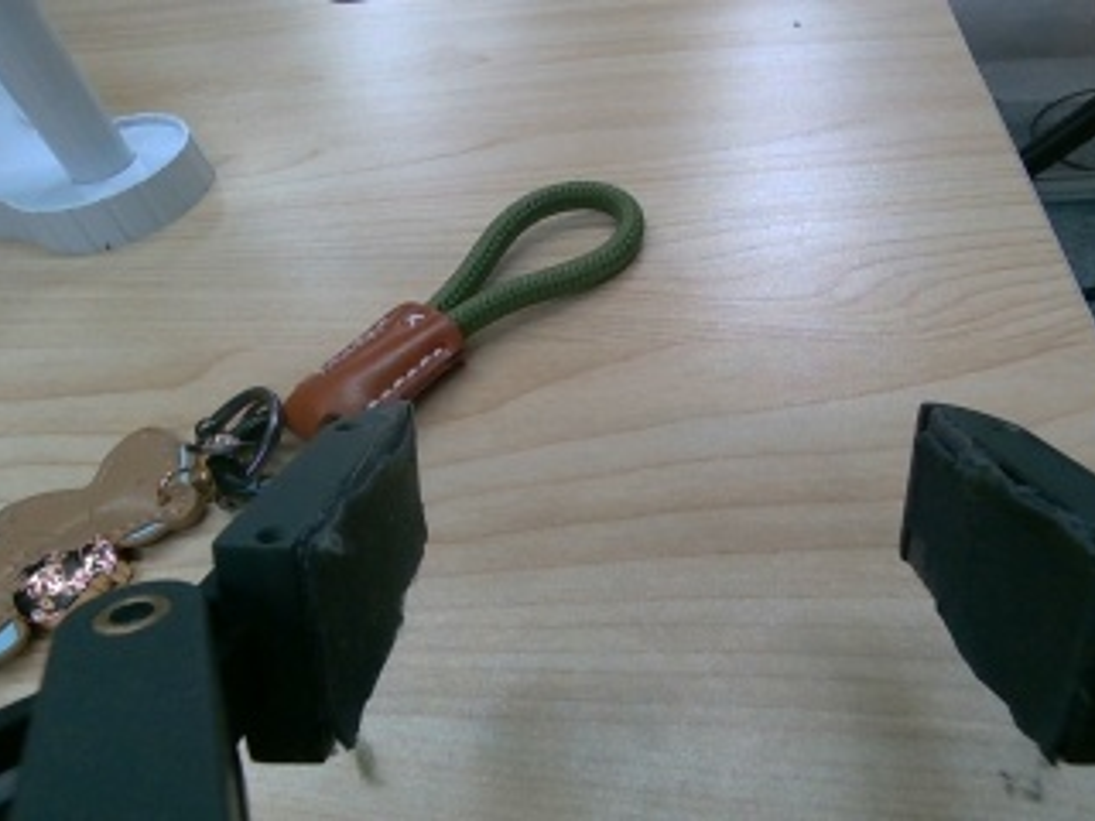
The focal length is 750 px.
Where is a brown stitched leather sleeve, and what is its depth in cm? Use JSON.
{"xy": [402, 354], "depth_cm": 16.0}
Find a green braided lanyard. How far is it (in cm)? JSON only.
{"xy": [470, 302], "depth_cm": 17.2}
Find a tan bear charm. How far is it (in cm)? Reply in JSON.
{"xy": [63, 535], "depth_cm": 14.7}
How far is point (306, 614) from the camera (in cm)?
6.7
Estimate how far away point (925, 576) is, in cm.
9.3
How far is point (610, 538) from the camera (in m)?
0.137
